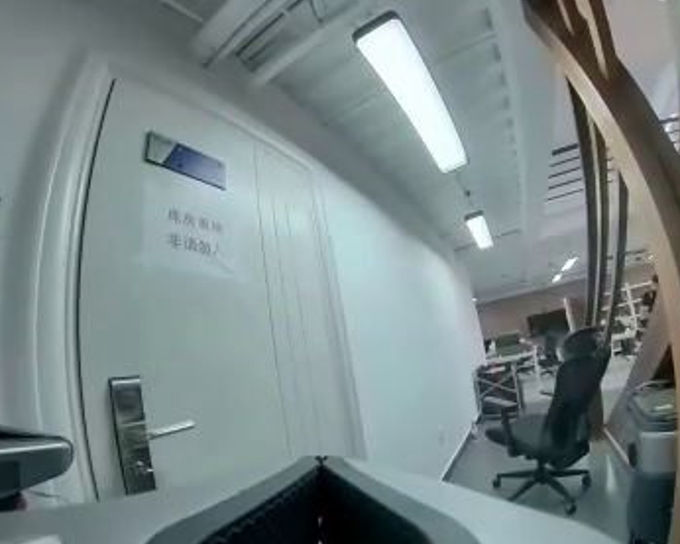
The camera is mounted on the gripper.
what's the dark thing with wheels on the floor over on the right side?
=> It's a black office swivel chair.
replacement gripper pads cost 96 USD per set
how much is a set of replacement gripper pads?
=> A set costs 96 USD.
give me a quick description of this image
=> A tilted wide-angle view of an office corridor with a closed pale door carrying a blue sign and a paper notice, a white wall, strip lights overhead, and desks and chairs further back.
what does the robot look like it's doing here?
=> It seems to be facing a closed door in an office, maybe about to open it, though nothing is being gripped yet.
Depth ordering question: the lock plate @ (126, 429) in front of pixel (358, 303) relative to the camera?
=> Yes.
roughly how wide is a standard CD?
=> A standard CD is 12 cm across.
